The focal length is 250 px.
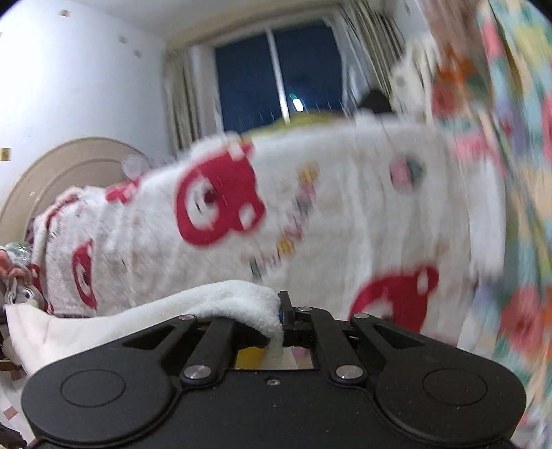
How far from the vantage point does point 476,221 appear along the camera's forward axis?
1.276 feet

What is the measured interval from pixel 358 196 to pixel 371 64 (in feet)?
7.647

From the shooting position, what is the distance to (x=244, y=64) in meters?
2.454

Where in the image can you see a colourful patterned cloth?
[518, 172]

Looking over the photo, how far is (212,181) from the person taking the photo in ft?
1.884

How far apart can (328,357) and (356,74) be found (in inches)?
110.22

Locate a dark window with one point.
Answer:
(276, 79)

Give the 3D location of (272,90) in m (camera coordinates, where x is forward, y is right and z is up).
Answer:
(2.453, -0.003, 1.579)

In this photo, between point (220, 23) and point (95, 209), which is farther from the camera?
point (220, 23)

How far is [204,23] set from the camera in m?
2.182

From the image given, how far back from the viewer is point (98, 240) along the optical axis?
0.682m

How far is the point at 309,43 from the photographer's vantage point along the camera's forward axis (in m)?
2.225

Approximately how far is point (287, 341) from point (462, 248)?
0.510 metres

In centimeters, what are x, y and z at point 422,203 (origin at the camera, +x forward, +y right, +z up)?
(44.6, 29.6, 6.7)

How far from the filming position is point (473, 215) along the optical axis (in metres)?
0.398

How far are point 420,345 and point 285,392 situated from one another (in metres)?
0.046

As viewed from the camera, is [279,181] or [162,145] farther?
[162,145]

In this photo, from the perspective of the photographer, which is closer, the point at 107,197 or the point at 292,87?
the point at 107,197

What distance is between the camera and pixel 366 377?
2.12 inches

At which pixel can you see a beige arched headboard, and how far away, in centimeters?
[76,162], 128.4 centimeters
